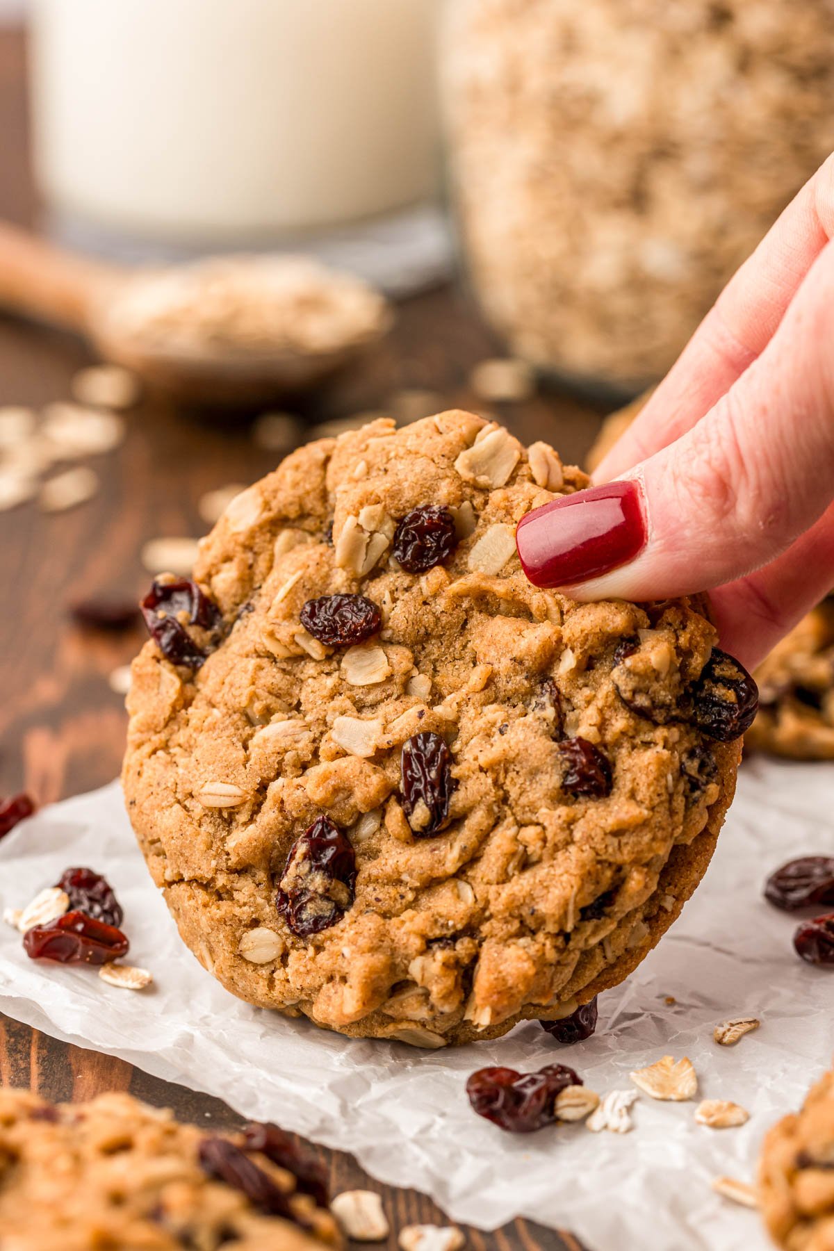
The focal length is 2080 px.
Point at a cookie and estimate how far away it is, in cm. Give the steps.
Pixel: (419, 747)
Endpoints: (229, 507), (614, 982)
Span in pixels = sqrt((614 - 229)^2 + (982 - 507)^2) = 611 px
Physical span: about 7.2 cm
Depth = focal length * physical span / span in pixels = 2080 * 7.2 / 611 = 24.5 cm
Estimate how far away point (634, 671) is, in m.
0.239
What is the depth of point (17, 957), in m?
0.258
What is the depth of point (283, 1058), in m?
0.243
